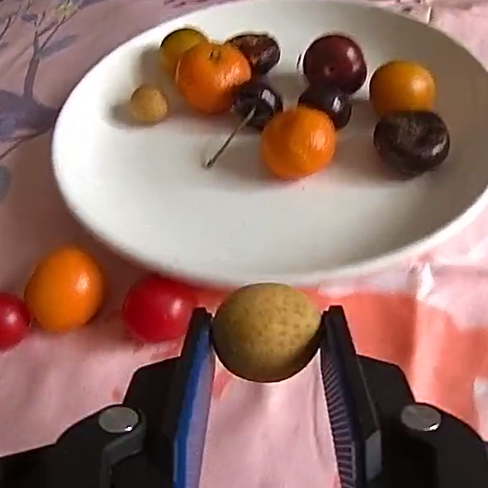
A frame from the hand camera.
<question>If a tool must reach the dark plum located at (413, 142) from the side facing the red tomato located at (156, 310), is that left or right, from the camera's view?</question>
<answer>left</answer>
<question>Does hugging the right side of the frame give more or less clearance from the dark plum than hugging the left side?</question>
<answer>less</answer>
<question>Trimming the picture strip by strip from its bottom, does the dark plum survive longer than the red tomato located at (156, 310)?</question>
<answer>yes</answer>
